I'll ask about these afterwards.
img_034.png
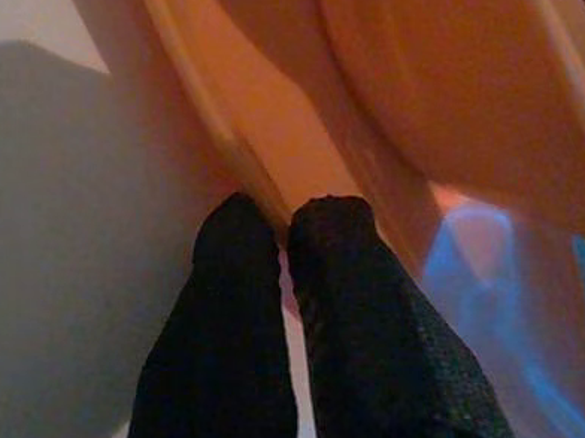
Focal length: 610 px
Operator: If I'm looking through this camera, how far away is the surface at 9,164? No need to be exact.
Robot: Around 8 cm.
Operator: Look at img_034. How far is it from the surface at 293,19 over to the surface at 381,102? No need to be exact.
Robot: It comes to 3 cm.
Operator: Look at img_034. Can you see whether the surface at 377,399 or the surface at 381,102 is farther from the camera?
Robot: Farther: the surface at 381,102
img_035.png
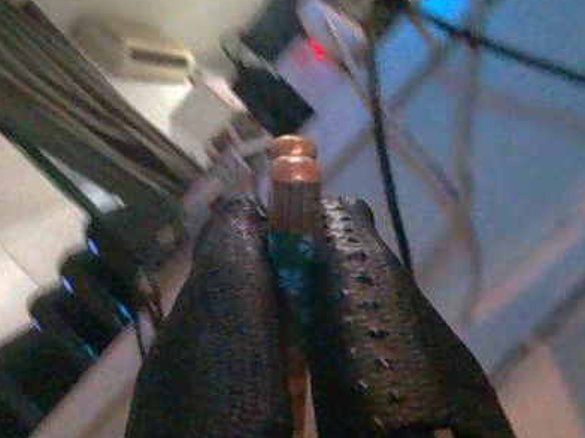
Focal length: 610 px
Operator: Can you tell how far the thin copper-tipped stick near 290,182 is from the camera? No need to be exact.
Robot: That's 8 cm.
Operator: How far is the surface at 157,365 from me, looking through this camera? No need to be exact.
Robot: 7 cm, roughly.
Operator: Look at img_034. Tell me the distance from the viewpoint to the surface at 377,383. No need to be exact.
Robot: Approximately 6 cm.
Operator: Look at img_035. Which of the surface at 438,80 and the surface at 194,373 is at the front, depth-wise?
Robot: The surface at 194,373 is nearer.
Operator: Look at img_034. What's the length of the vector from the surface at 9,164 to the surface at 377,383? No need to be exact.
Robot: Roughly 6 cm.
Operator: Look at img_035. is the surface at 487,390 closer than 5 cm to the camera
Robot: No.
